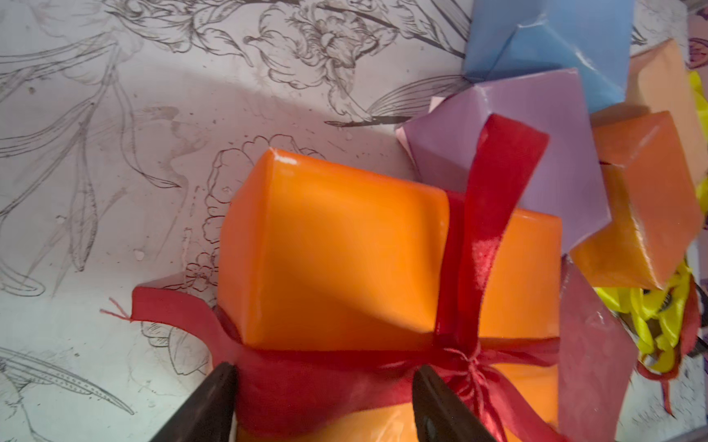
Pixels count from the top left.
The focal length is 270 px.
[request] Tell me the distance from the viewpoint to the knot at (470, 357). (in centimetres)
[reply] 11.4 cm
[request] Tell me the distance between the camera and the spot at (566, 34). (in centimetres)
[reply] 25.0 cm
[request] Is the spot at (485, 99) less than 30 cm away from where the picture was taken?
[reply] yep
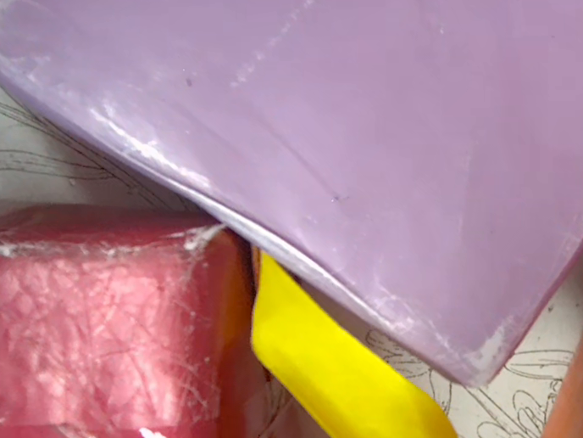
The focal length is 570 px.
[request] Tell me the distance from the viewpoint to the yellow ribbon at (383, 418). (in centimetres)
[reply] 11.7 cm
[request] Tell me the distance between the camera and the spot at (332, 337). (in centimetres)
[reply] 12.7 cm
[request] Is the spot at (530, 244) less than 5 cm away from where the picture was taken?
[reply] nope
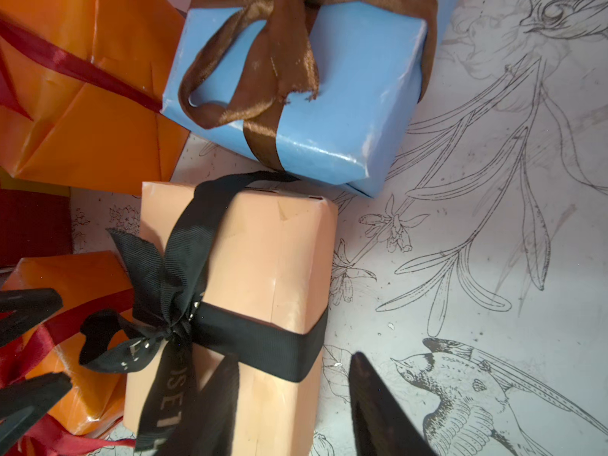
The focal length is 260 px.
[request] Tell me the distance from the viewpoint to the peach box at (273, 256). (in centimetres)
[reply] 14.0 cm
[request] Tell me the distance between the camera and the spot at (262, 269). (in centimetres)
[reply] 14.2 cm
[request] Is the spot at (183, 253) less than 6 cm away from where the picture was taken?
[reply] nope
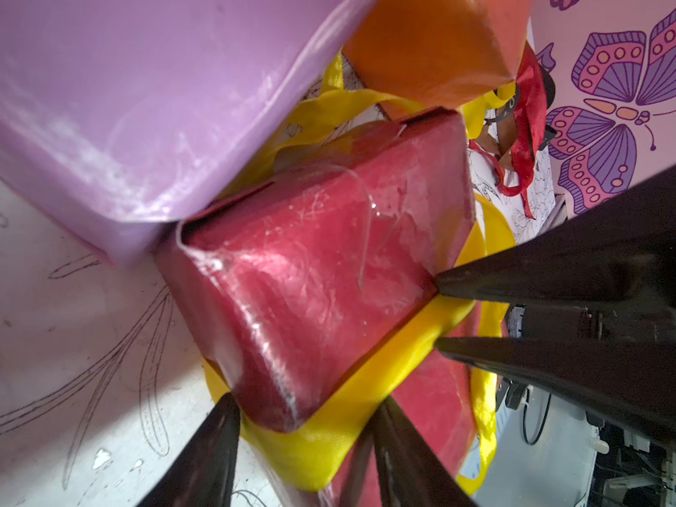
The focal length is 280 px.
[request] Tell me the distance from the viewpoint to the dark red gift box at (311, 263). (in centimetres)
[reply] 7.6 cm
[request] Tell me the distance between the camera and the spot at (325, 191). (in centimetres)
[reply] 8.1 cm
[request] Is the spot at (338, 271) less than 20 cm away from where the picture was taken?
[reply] yep
